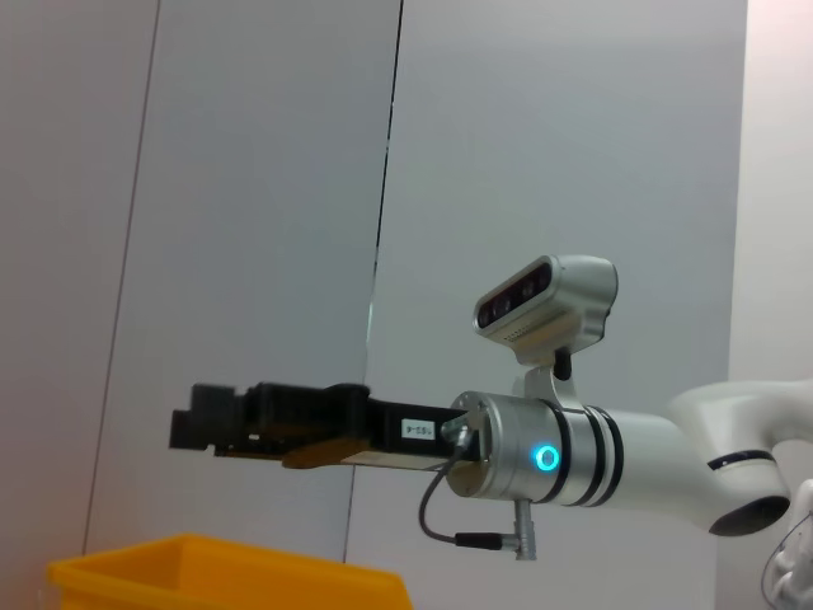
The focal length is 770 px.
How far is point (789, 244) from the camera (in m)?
2.46
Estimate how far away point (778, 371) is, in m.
2.43
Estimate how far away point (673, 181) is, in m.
0.85
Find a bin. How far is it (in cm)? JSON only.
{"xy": [182, 572], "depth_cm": 60.2}
